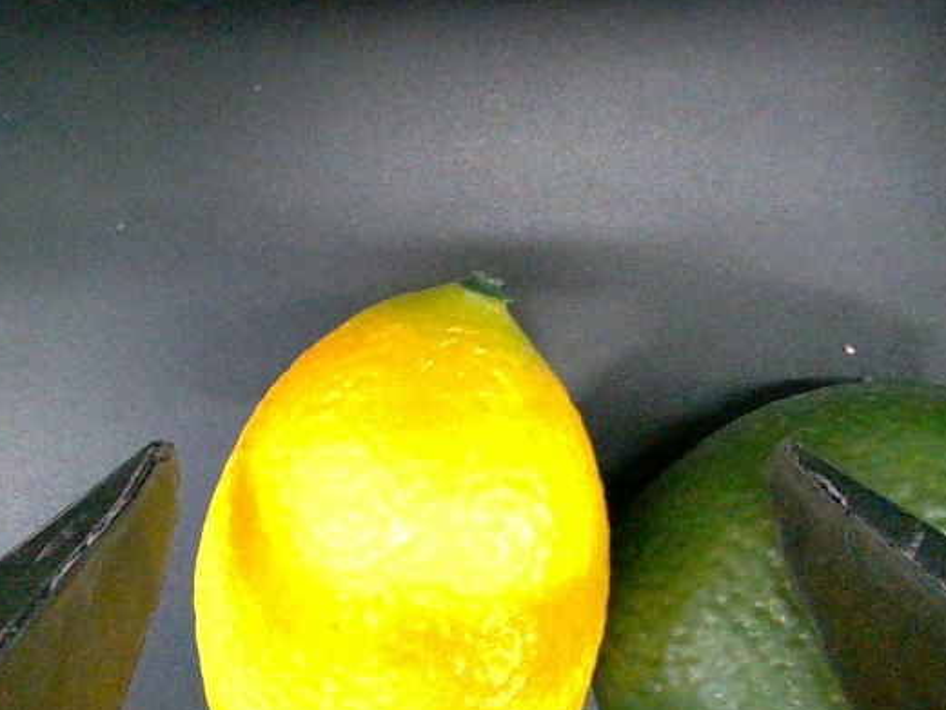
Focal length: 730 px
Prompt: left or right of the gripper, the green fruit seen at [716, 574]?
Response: right

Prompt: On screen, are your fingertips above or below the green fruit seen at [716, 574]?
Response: above

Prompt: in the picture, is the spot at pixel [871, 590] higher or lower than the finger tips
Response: lower

